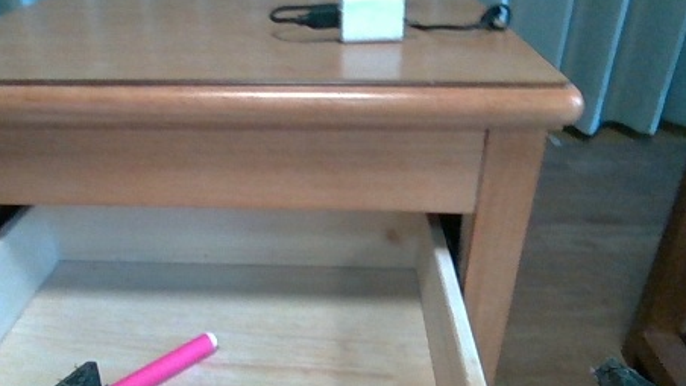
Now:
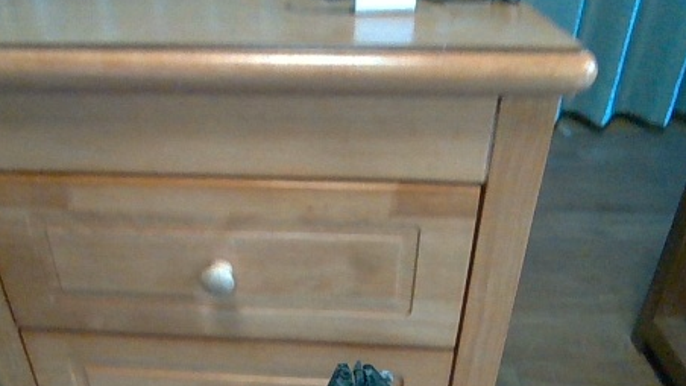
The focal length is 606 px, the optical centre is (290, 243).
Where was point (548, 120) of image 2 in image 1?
[536, 152]
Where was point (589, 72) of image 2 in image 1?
[576, 105]
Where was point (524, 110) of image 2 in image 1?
[511, 143]
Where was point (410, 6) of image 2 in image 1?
[397, 34]
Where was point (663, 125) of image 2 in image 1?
[651, 133]
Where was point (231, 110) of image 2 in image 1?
[220, 144]
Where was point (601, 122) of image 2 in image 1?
[590, 130]
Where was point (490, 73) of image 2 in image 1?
[478, 108]
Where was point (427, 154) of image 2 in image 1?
[416, 186]
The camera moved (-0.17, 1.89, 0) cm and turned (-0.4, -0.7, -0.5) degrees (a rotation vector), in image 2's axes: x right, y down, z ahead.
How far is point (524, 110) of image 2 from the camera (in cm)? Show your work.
Same point in image 1: (511, 143)
Lens distortion: small
Without the rotation = (511, 143) rotated by (0.4, 0.7, 0.5) degrees = (521, 140)
Parallax in y = 140 - 110 = 30 px
Pixels from centre = 140 - 243 = -103 px
Depth = (focal length * move down - pixels from centre * move ahead) / parallax = (606 * 1.89 - (-103) * 0) / 30 = (1145.34 - 0) / 30 = 1145.34 / 30 = 38.2 cm
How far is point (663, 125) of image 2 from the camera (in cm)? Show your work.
Same point in image 1: (651, 133)
Lens distortion: small
Without the rotation = (651, 133) rotated by (0.4, 0.7, 0.5) degrees = (663, 131)
Parallax in y = 131 - 125 = 6 px, too small to triangulate
Depth by eye: about 158.1 cm
